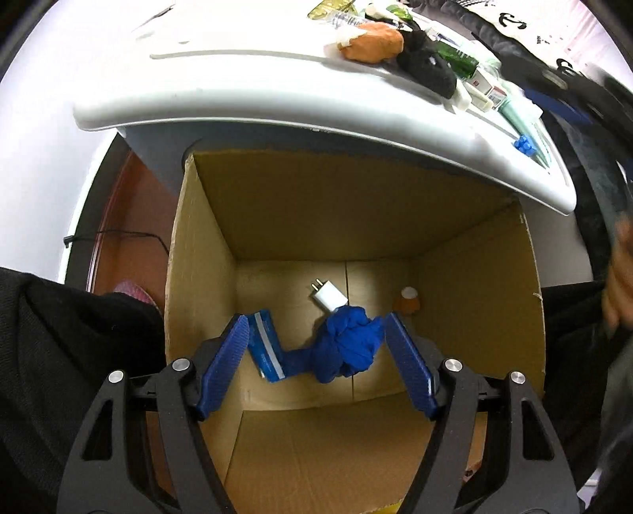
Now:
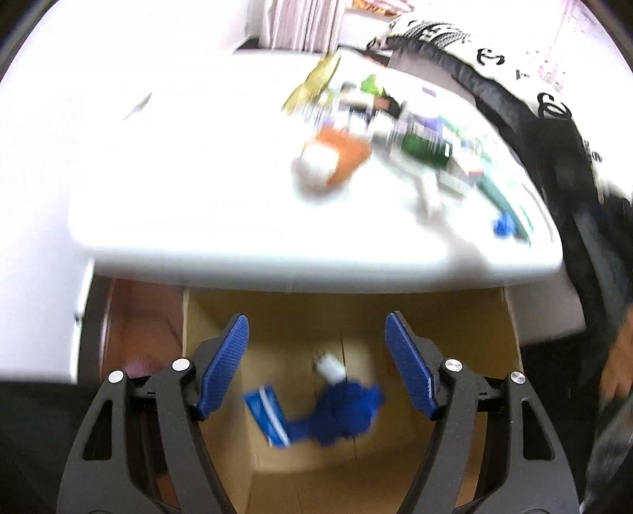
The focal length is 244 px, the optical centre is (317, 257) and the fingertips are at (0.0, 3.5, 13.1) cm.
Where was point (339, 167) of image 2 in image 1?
[373, 41]
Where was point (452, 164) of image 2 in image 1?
[476, 75]
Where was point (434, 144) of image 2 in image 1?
[462, 53]
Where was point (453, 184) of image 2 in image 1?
[478, 92]
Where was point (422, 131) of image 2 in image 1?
[449, 43]
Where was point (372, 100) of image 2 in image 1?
[397, 18]
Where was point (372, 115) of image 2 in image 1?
[398, 25]
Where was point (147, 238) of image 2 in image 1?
[158, 84]
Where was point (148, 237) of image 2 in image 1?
[160, 83]
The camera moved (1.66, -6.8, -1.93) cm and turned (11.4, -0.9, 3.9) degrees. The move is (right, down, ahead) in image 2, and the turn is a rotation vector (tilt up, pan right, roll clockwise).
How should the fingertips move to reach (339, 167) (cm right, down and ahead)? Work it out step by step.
Same point in image 1: (373, 41)
Lens distortion: too large to triangulate
Estimated depth ≈ 16.8 cm
Right of the camera ≈ 1.6 cm
Down from the camera ≈ -6.5 cm
From the fingertips = (right, down, depth) - fingertips = (1.6, -6.5, 16.8) - (0.0, 3.5, 13.1) = (1.6, -10.0, 3.7) cm
Between the fingers? no
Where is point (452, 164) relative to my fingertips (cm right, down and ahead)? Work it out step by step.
Same point in image 1: (476, 75)
Lens distortion: too large to triangulate
Estimated depth ≈ 20.7 cm
Right of the camera ≈ 13.6 cm
Down from the camera ≈ -9.4 cm
From the fingertips = (right, down, depth) - fingertips = (13.6, -9.4, 20.7) - (0.0, 3.5, 13.1) = (13.6, -12.9, 7.6) cm
Between the fingers? no
